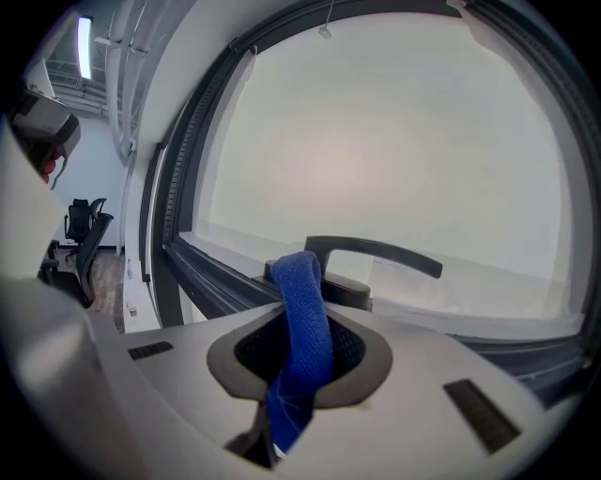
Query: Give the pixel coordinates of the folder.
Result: This photo doesn't show any folder.
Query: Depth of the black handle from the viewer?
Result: 109 millimeters
